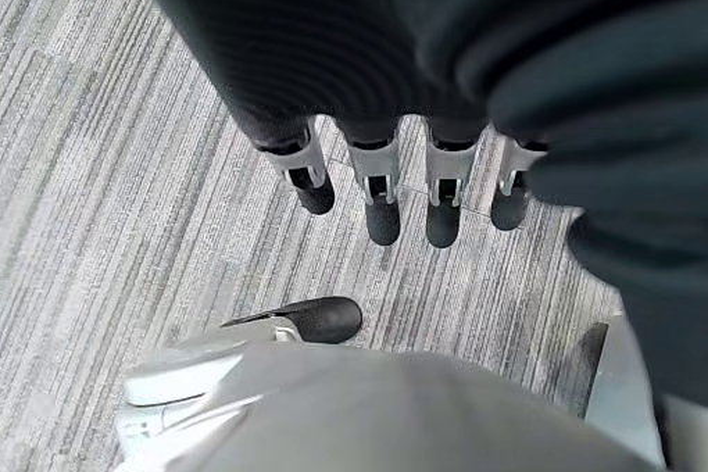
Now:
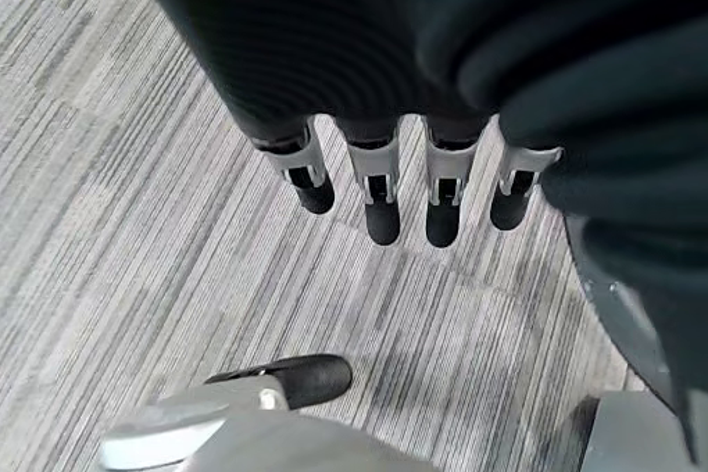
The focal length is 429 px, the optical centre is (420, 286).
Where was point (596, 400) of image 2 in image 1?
[605, 326]
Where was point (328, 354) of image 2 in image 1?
[336, 296]
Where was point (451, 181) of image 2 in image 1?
on the gripper
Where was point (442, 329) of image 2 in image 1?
[448, 266]
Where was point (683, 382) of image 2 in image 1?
on the gripper
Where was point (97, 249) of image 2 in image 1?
[92, 204]
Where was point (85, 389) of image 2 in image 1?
[100, 343]
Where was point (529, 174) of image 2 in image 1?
on the gripper
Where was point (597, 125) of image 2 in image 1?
on the gripper
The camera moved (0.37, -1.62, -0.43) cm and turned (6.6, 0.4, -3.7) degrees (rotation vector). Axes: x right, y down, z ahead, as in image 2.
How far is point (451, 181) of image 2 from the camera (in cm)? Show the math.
Match in image 1: it moves with the camera, so can't triangulate
Depth ≈ 14.3 cm
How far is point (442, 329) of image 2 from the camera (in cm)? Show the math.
Match in image 1: (448, 266)
Lens distortion: small
Without the rotation = (448, 266) rotated by (-6.6, -0.4, 3.7) degrees = (445, 317)
Shift in y = 317 − 329 = -12 px
Pixels from centre = 317 − 286 = 31 px
Depth = (focal length × move down − pixels from centre × move ahead) ÷ shift = (429 × (-1.62) − 31 × (-0.43)) ÷ (-12) = (-694.98 − (-13.33)) ÷ (-12) = -681.65 ÷ (-12) = 56.8 cm
